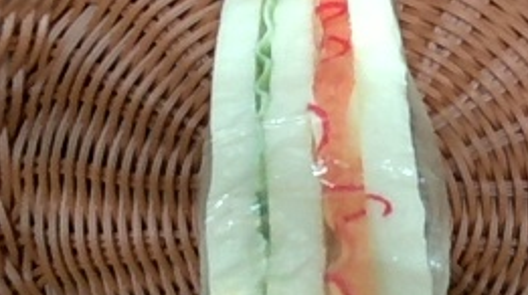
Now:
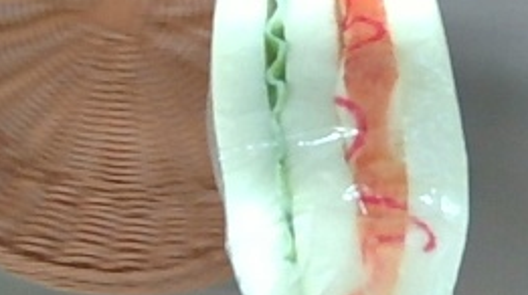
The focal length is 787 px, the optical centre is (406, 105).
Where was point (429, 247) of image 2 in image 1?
moved
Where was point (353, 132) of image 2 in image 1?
moved
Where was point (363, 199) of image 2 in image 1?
moved
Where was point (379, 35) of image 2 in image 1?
moved
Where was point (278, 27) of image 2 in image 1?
moved
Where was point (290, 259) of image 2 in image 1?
moved
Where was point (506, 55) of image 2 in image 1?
out of view
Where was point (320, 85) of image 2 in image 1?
moved
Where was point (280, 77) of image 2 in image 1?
moved
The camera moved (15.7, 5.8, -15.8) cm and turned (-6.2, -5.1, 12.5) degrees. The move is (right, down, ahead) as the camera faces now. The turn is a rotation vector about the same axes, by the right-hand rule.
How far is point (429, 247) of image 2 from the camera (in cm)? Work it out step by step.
Same point in image 1: it moved, so can't triangulate
Depth by eye: about 14.7 cm
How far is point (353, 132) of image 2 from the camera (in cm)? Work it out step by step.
Same point in image 1: it moved, so can't triangulate
Depth by eye: about 15.9 cm
